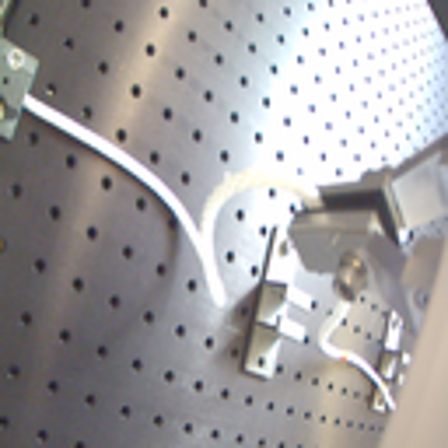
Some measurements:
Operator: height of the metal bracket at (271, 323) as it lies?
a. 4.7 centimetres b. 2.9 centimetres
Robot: b
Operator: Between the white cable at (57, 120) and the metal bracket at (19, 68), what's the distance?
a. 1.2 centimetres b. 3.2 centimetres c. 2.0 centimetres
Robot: b
